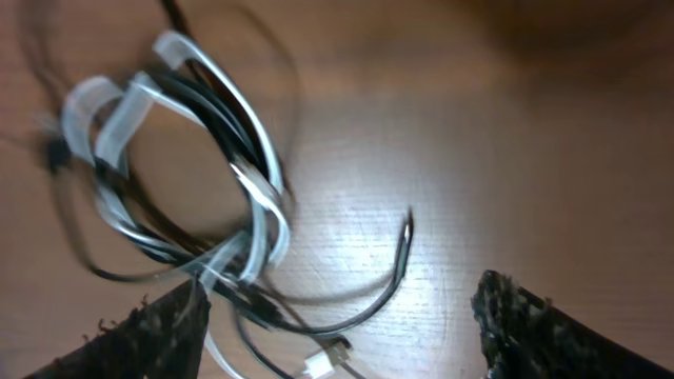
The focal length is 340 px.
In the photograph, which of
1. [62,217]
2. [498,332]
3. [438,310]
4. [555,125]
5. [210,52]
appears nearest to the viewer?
[498,332]

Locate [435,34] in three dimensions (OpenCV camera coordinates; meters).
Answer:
(0.042, -0.064, 0.142)

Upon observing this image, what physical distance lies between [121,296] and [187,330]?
208 mm

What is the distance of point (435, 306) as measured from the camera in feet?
0.625

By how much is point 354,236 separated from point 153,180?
126 millimetres

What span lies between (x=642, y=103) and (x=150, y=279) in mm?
290

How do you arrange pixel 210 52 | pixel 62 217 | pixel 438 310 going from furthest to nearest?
pixel 62 217, pixel 438 310, pixel 210 52

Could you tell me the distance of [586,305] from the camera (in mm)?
169

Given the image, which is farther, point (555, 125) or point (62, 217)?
point (62, 217)

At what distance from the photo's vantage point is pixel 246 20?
15.8 centimetres

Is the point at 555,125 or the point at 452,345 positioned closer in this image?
the point at 555,125

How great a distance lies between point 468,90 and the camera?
14.6 cm

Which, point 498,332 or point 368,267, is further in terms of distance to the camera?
point 368,267

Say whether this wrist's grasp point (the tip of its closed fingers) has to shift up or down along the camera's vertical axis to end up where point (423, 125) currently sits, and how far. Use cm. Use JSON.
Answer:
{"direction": "up", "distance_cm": 6.3}

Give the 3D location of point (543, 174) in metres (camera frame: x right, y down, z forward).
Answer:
(0.094, -0.006, 0.151)

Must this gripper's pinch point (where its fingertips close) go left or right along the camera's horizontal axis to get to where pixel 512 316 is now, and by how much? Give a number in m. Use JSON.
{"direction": "right", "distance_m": 0.043}

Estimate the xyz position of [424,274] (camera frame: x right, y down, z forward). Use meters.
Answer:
(0.049, 0.047, 0.184)

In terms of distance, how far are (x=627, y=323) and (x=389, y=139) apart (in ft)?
0.489

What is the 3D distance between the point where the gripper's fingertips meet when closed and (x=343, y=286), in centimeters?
10.8

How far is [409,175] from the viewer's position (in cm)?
16.7

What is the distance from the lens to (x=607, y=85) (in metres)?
0.134

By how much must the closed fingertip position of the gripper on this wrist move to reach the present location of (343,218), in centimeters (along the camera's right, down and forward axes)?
(0.6, -1.8, 8.9)

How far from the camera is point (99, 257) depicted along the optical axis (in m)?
0.244

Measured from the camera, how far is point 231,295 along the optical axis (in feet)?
0.738

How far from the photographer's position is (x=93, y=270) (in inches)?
9.87
